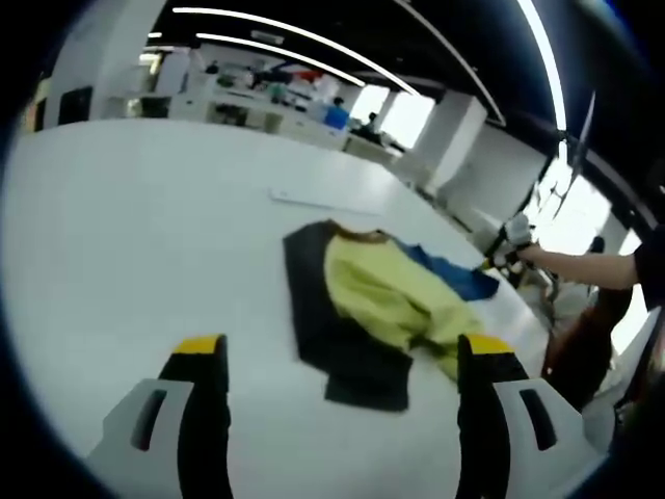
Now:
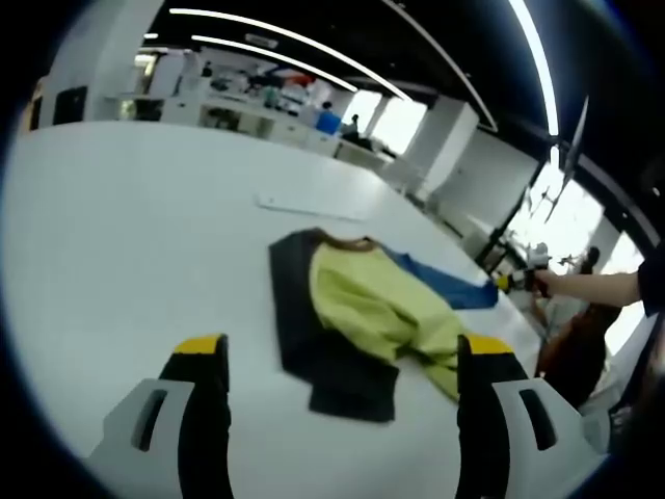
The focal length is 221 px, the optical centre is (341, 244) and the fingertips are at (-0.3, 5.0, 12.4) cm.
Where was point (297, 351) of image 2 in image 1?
[312, 341]
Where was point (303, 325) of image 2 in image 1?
[319, 315]
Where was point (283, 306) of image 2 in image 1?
[298, 296]
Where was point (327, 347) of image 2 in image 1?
[343, 337]
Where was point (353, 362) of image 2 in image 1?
[369, 351]
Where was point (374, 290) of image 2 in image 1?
[388, 281]
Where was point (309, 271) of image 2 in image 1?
[324, 262]
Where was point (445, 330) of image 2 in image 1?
[456, 321]
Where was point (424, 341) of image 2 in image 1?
[436, 331]
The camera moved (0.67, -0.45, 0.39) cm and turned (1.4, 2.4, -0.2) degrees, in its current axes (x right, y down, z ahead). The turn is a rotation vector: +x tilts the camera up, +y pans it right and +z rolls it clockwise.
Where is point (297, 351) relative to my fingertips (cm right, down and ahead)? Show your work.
Match in image 1: (312, 341)
Lens distortion: small
Without the rotation = (312, 341) rotated by (-1.4, -2.4, 0.2) degrees = (302, 348)
Parallax in x = 302 - 297 = 5 px, too small to triangulate
Depth ~ 18.4 cm
Right of the camera ~ -4.1 cm
Down from the camera ~ 9.9 cm
Offset = (right, down, depth) - fingertips = (-4.1, 9.9, 18.4) - (-0.3, 5.0, 12.4) = (-3.8, 4.9, 6.0) cm
Would closing now pinch that exact spot? no
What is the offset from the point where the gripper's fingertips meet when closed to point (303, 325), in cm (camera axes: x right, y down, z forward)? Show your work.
Match in image 1: (319, 315)
Lens distortion: small
Without the rotation = (319, 315) rotated by (-1.4, -2.4, 0.2) degrees = (309, 321)
Parallax in x = 309 - 303 = 6 px, too small to triangulate
Depth ~ 20.7 cm
Right of the camera ~ -3.7 cm
Down from the camera ~ 8.1 cm
Offset = (right, down, depth) - fingertips = (-3.7, 8.1, 20.7) - (-0.3, 5.0, 12.4) = (-3.4, 3.1, 8.3) cm
Would closing now pinch that exact spot? no
